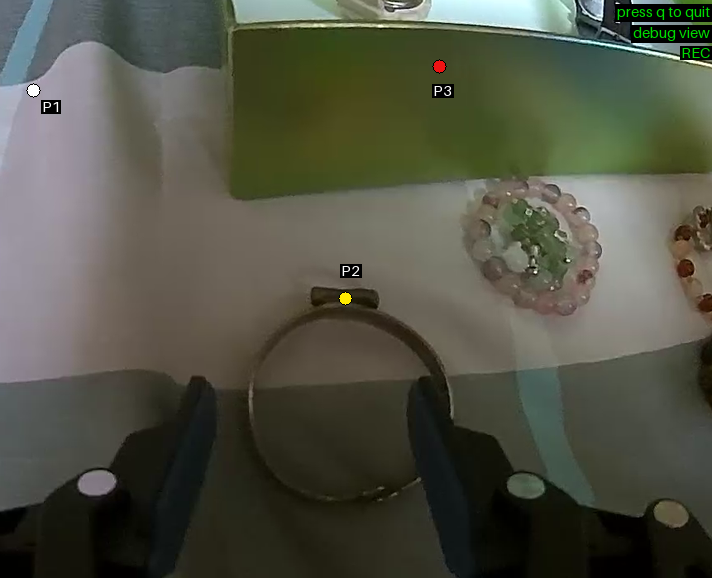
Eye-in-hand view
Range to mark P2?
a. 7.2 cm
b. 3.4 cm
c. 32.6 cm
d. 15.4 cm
d
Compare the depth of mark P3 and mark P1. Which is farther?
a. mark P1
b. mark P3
a
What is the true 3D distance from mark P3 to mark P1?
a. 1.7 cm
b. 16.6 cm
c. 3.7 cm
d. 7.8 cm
b
